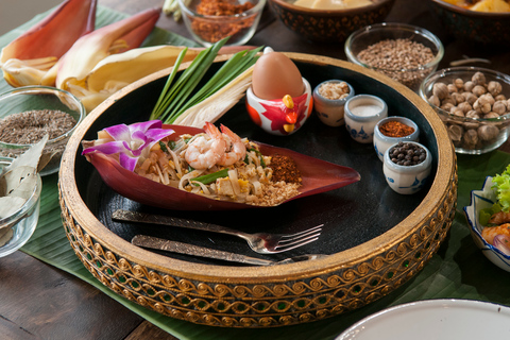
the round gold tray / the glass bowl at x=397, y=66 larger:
the round gold tray
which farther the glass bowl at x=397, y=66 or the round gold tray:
the glass bowl
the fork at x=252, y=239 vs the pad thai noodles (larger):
the fork
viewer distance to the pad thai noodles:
66.1cm
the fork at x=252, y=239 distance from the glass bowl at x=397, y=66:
31.5cm
